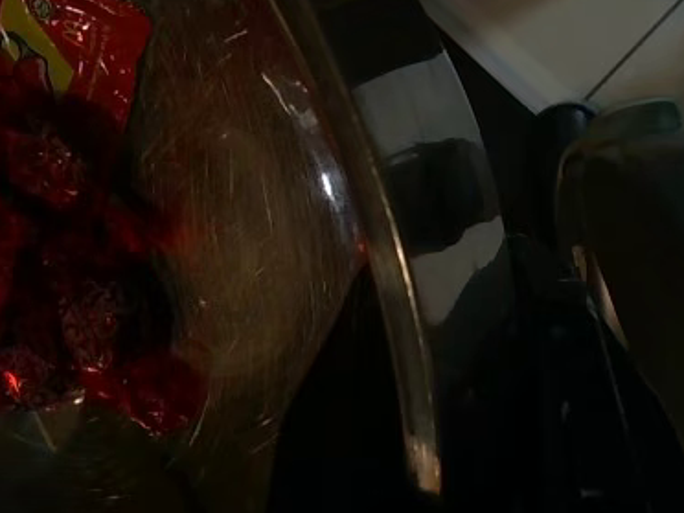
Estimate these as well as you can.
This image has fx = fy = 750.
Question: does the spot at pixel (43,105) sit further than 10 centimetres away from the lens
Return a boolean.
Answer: true

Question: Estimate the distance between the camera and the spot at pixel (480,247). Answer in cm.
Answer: The camera sees the spot at pixel (480,247) at a depth of 7.0 centimetres.

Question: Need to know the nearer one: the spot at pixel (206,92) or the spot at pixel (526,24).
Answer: Comparing how far the spot at pixel (206,92) and the spot at pixel (526,24) are from the camera, the nearer is the spot at pixel (206,92).

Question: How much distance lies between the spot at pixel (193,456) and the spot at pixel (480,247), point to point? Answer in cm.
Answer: The direct distance between the spot at pixel (193,456) and the spot at pixel (480,247) works out to 12.4 centimetres.

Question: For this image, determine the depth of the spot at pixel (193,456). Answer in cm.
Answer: The camera sees the spot at pixel (193,456) at a depth of 17.6 centimetres.

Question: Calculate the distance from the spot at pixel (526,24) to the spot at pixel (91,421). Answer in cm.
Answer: In the real scene, the spot at pixel (526,24) and the spot at pixel (91,421) are separated by 52.1 centimetres, point to point.

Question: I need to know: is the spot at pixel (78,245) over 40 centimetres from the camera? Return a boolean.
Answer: false

